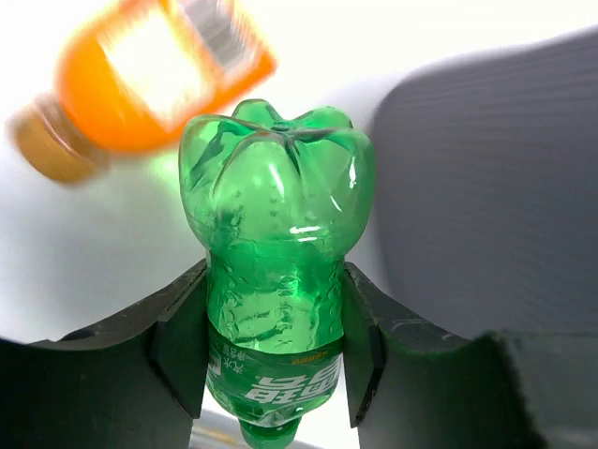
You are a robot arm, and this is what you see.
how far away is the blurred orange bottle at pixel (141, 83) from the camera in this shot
The blurred orange bottle at pixel (141, 83) lies at roughly 141 millimeters from the camera.
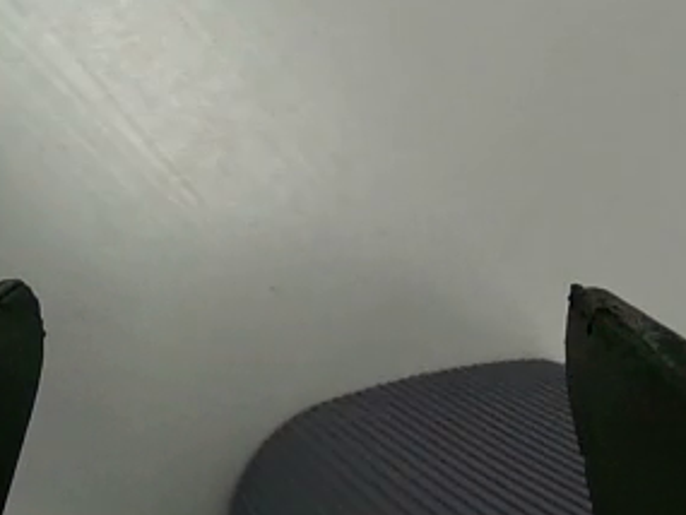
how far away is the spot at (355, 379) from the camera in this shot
The spot at (355, 379) lies at roughly 399 millimeters from the camera.
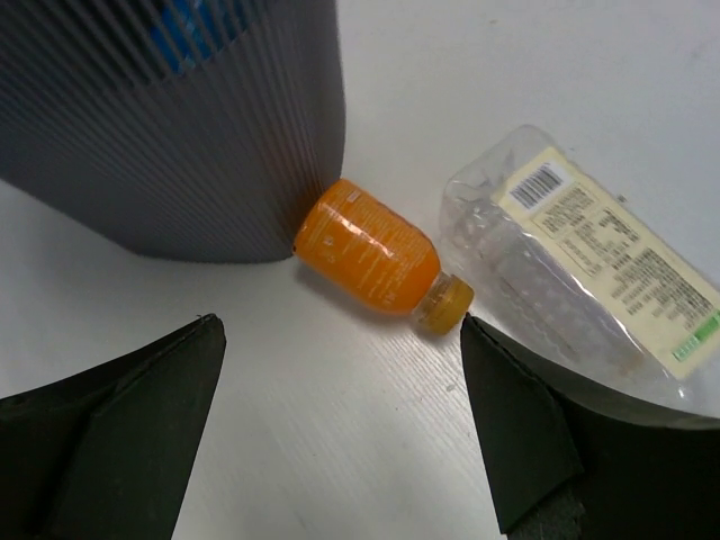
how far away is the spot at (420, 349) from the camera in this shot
The spot at (420, 349) lies at roughly 310 millimeters from the camera.
